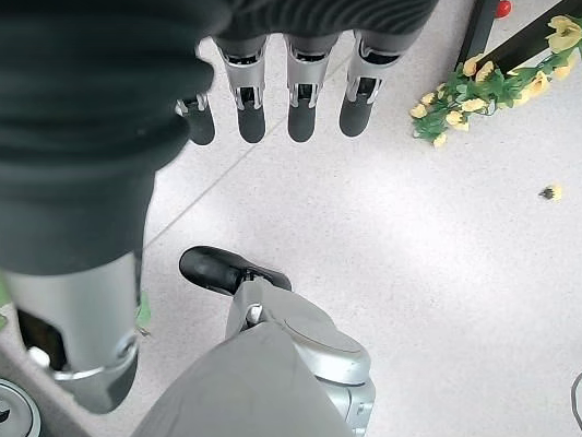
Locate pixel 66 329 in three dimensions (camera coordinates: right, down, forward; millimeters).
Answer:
(-45, 22, 66)

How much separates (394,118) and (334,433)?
25.53 inches

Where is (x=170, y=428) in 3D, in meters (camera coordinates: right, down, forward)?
(-0.041, 0.071, 0.113)

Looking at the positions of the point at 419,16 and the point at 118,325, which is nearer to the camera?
the point at 118,325

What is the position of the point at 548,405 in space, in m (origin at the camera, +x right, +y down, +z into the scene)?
(0.502, 0.368, 0.723)

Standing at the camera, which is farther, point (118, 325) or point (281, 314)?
point (281, 314)

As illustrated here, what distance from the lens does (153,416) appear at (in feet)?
0.403

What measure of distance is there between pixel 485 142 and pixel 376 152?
22.7cm

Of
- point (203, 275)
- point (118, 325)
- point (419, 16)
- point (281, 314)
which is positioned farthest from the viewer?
point (203, 275)

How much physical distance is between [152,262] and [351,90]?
1.718 ft

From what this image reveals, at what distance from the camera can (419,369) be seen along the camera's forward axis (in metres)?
0.675

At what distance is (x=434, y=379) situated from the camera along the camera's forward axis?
679 millimetres

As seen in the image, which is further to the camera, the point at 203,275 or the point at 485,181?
the point at 485,181

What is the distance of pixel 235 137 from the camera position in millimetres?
635

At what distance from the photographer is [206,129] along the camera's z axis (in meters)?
0.183

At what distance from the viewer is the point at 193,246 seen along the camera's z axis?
23.80 inches

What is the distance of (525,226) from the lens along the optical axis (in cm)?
73.6

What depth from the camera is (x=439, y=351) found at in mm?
685

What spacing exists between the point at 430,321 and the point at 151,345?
518mm

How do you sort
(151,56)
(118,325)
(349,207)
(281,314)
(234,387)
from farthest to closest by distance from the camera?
(349,207)
(281,314)
(234,387)
(118,325)
(151,56)

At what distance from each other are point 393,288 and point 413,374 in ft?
0.531

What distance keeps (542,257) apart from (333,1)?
0.829 m

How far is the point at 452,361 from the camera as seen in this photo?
68.8 cm
